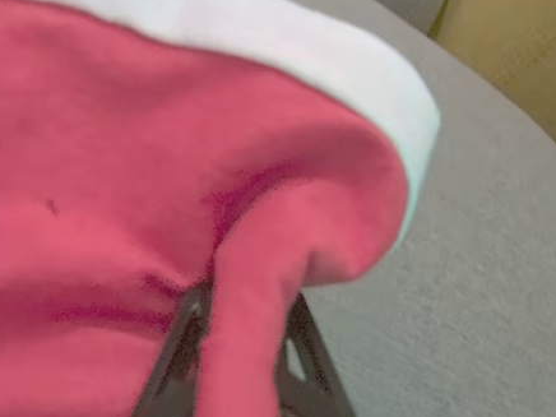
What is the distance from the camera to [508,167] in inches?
12.49

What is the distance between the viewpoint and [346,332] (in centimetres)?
19.3

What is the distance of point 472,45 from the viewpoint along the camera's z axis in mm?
468

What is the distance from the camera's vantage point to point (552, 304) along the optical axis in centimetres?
28.0

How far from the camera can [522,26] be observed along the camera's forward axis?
439mm

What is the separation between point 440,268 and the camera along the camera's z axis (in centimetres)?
23.8

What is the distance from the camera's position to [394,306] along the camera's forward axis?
0.212 metres

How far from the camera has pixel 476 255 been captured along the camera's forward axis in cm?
25.8
